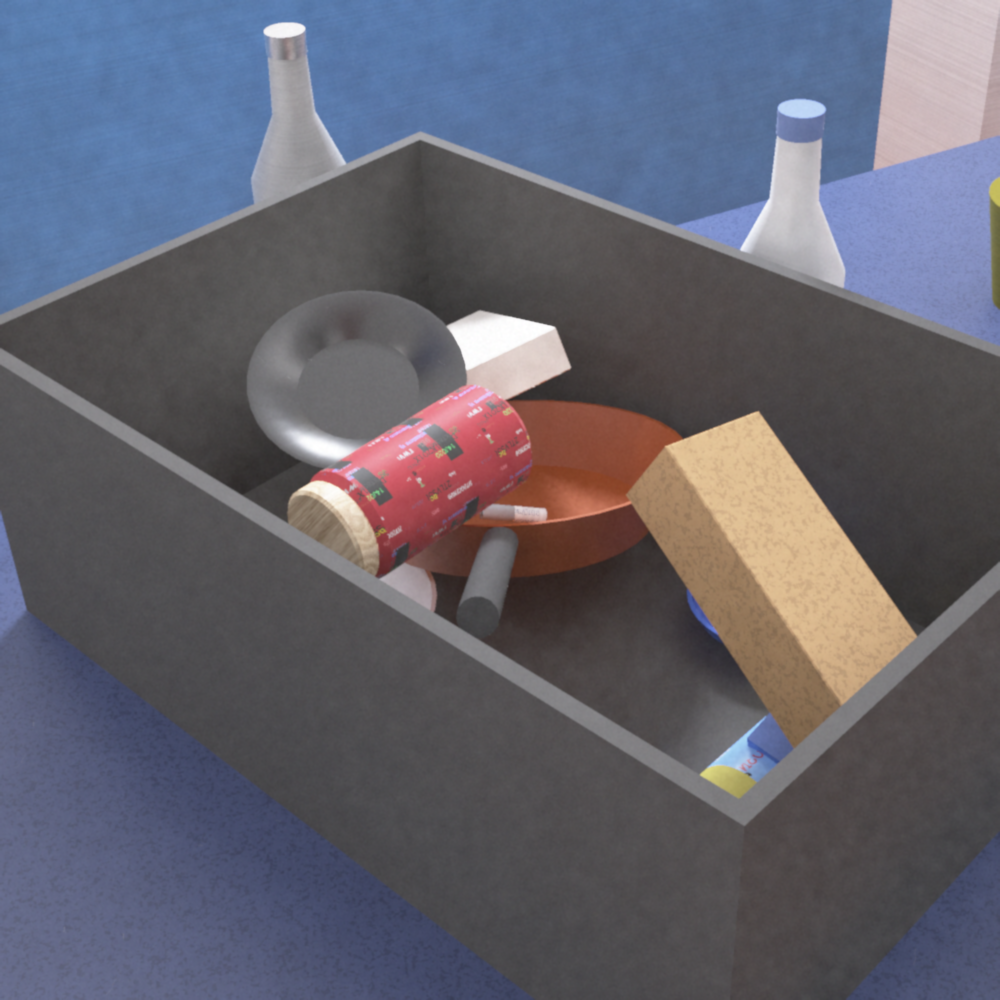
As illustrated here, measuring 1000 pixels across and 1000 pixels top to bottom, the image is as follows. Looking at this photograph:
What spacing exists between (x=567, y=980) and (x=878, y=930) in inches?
6.49

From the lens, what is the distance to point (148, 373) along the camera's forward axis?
1106 millimetres

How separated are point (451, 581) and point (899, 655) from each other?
0.453 metres

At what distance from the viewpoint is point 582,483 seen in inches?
45.06

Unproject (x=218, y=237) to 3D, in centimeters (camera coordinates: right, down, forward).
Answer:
(-19.2, -17.9, 110.4)

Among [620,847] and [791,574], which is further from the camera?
[791,574]

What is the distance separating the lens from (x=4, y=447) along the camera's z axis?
40.08 inches

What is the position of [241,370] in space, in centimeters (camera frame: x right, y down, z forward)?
(-18.7, -9.4, 116.9)

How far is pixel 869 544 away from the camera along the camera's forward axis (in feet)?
3.528

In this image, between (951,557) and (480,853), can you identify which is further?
(951,557)

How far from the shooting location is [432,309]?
4.248 ft

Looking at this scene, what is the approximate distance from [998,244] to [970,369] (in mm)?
469

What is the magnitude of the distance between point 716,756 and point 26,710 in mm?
441

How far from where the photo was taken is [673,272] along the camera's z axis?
1.089 meters

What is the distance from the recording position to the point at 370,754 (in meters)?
0.855

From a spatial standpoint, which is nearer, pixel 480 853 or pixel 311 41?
pixel 480 853

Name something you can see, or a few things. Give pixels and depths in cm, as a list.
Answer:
- box (770, 570): 84.9 cm
- plate (349, 372): 105.5 cm

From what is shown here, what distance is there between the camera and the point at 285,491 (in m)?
1.223
